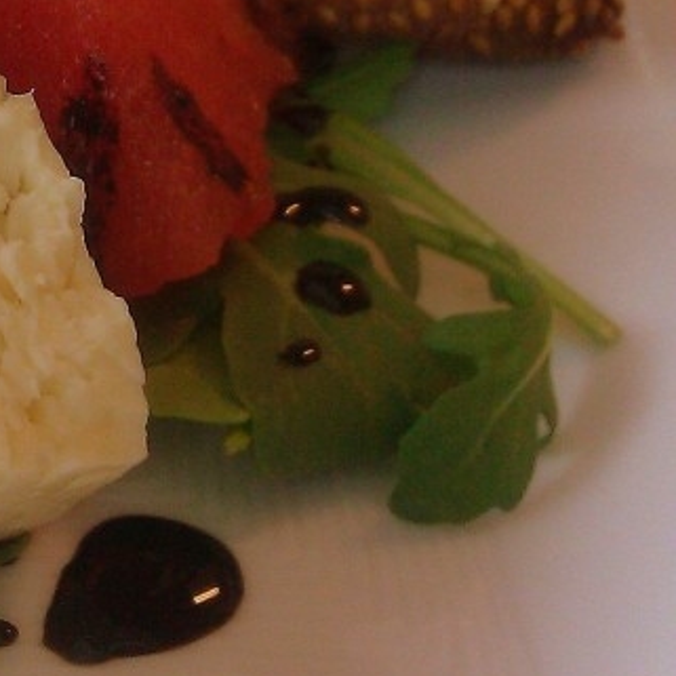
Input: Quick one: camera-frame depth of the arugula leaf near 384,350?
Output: 28.9 centimeters
